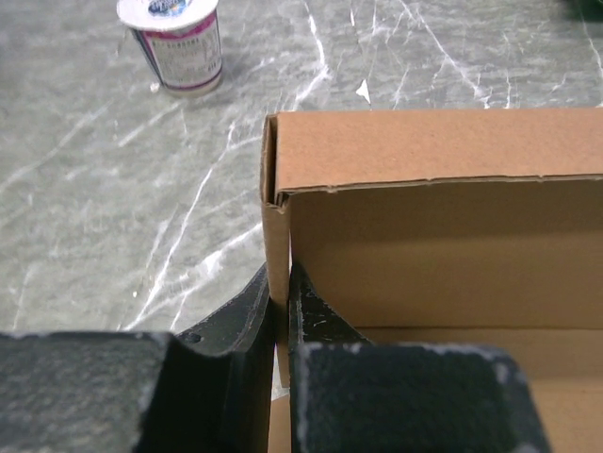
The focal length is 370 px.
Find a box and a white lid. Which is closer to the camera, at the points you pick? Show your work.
Box: at (440, 226), depth ≈ 14.0 cm
White lid: at (174, 14), depth ≈ 25.6 cm
Comparison: 14.0 < 25.6
Closer to the camera: box
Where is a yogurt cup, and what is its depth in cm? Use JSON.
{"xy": [176, 33], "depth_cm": 24.9}
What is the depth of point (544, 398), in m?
0.179
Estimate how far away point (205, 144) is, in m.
0.275
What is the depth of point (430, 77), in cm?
31.0
